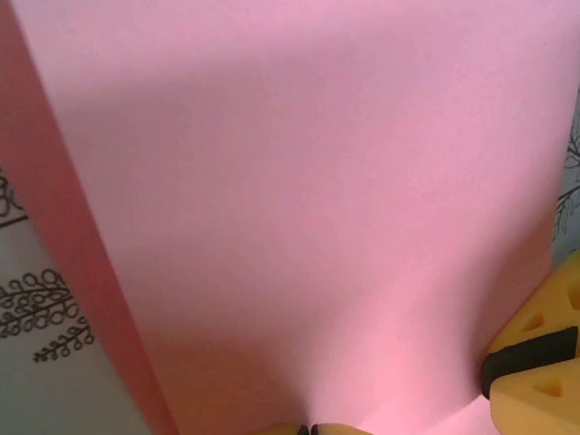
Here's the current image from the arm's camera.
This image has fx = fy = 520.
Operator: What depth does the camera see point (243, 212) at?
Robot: Around 7.4 cm.
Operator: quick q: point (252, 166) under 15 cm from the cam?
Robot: yes
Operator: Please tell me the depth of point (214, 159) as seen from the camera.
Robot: Around 7.0 cm.
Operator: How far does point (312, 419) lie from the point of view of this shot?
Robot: 9.0 cm.
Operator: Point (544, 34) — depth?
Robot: About 11.1 cm from the camera.
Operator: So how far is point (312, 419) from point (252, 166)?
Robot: ~4.7 cm
